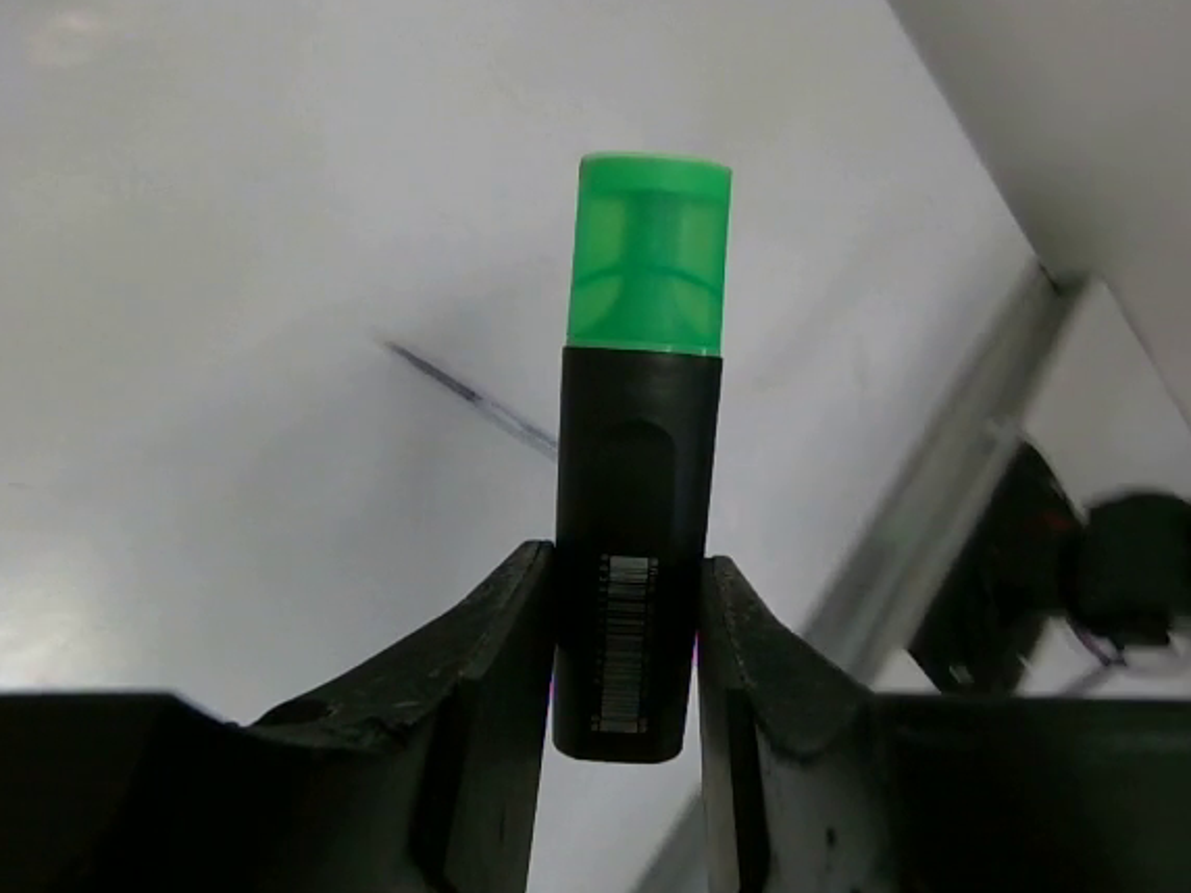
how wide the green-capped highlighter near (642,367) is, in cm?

Roughly 2.6 centimeters

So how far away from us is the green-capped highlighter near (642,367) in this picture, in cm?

Roughly 13.6 centimeters

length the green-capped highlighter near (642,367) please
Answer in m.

Roughly 0.104 meters

